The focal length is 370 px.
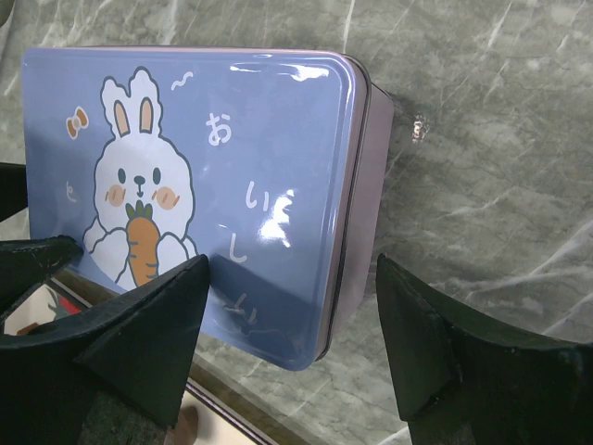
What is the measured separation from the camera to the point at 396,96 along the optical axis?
0.167 m

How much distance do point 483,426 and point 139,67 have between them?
0.170 m

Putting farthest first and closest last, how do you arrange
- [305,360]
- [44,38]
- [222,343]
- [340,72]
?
[44,38], [222,343], [305,360], [340,72]

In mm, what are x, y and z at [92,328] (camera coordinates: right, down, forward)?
(-44, 22, 74)

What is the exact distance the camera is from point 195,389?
22.5cm

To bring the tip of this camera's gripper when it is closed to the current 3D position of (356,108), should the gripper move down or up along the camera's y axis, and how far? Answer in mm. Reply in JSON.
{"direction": "up", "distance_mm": 55}

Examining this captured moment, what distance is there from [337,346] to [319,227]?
9.9 centimetres

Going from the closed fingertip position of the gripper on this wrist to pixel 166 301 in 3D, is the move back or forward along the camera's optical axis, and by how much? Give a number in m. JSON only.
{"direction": "back", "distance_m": 0.045}

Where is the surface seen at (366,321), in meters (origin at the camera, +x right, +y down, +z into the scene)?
(0.033, 0.052, 0.189)

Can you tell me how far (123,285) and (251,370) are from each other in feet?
0.314

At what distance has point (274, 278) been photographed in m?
0.136

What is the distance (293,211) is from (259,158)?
0.023 metres

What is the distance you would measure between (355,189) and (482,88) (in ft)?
0.247

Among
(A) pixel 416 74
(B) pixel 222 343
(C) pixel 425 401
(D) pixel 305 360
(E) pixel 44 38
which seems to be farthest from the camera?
(E) pixel 44 38

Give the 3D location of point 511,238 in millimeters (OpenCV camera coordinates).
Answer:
(90, 8, 156)

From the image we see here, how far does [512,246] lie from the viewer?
15.6cm

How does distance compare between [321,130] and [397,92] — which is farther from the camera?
[397,92]

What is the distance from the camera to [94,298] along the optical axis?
0.917ft

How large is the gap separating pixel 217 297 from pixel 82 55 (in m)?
0.131

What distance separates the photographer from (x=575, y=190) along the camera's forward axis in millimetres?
144

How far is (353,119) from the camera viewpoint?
11.7 cm

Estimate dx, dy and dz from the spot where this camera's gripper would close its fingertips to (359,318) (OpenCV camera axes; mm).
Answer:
(35, 33, 41)

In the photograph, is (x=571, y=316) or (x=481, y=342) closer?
(x=481, y=342)

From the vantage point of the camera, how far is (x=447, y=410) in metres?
0.073

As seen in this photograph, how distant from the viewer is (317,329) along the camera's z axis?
0.131 m

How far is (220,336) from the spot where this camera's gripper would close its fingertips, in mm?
43

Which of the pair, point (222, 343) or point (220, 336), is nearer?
point (220, 336)
